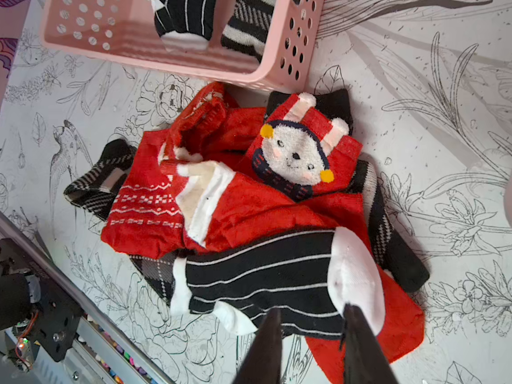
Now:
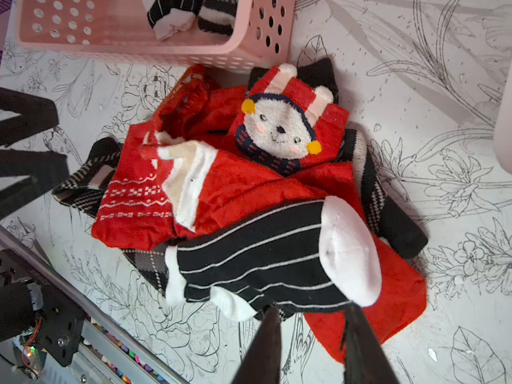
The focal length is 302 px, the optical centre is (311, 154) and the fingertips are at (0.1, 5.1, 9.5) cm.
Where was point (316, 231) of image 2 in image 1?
[326, 261]
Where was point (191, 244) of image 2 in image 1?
[201, 259]
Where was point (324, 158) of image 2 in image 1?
[335, 187]
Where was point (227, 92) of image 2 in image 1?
[245, 112]
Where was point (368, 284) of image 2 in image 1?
[372, 316]
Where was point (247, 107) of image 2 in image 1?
[266, 132]
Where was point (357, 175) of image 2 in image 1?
[366, 206]
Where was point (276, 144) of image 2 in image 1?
[290, 169]
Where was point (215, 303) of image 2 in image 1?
[216, 315]
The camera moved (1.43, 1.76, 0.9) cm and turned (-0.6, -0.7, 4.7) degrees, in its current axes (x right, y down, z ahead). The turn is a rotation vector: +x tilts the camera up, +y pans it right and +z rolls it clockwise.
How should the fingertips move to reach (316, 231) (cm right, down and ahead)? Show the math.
Same point in image 1: (326, 261)
Lens distortion: small, but non-square pixels can throw off triangulation
Depth ≈ 19.6 cm
Right of the camera ≈ 0.3 cm
Down from the camera ≈ 4.7 cm
From the fingertips = (right, down, depth) - fingertips = (0.3, 4.7, 19.6) - (0.1, 5.1, 9.5) = (0.2, -0.4, 10.1) cm
Is that point where the fingertips would close? no
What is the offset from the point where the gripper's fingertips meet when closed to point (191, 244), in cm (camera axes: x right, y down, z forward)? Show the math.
Same point in image 1: (201, 259)
Lens distortion: small
Without the rotation = (201, 259) rotated by (0.6, 0.7, -4.7) degrees = (214, 263)
Disparity in x = 214 - 191 = 23 px
Pixels from centre = 214 - 311 = -97 px
Depth = (focal length * move right - pixels from centre * move ahead) / disparity = (302 * 1.43 - (-97) * 0.9) / 23 = (431.86 - (-87.3)) / 23 = 519.16 / 23 = 22.6 cm
Right of the camera ≈ -9.0 cm
Down from the camera ≈ 6.4 cm
From the fingertips = (right, down, depth) - fingertips = (-9.0, 6.4, 22.6) - (0.1, 5.1, 9.5) = (-9.1, 1.3, 13.1) cm
Is that point where the fingertips would close? no
